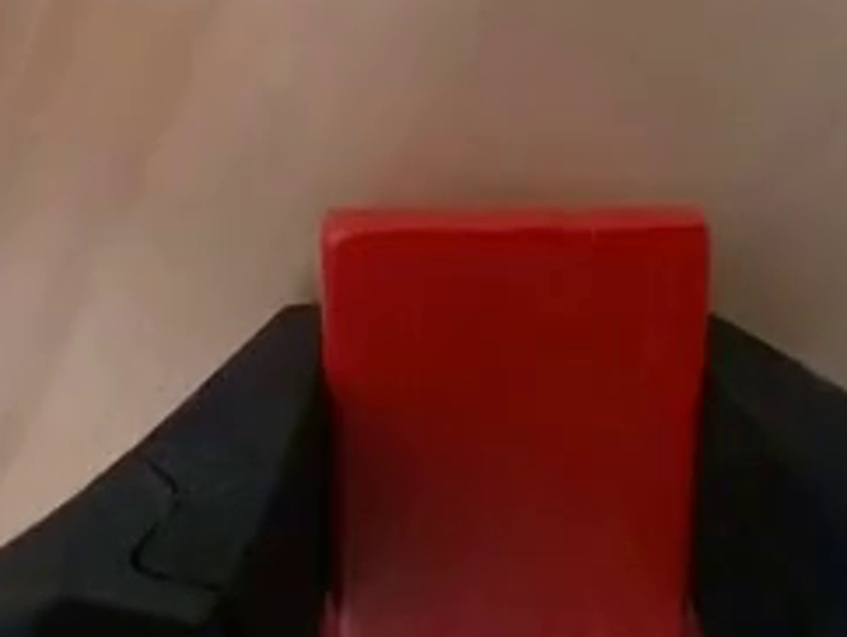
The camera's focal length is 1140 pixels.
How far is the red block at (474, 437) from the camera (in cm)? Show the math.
Real size ≈ 2.8 cm
Endpoints: (337, 437), (694, 437)
Size in pixels = 694 - 337 = 357 px
Distance from the camera = focal length · real size / size in pixels = 1140 · 2.8 / 357 = 8.9 cm
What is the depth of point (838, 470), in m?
0.070
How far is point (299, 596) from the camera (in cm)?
8.4
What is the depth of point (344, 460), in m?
0.088
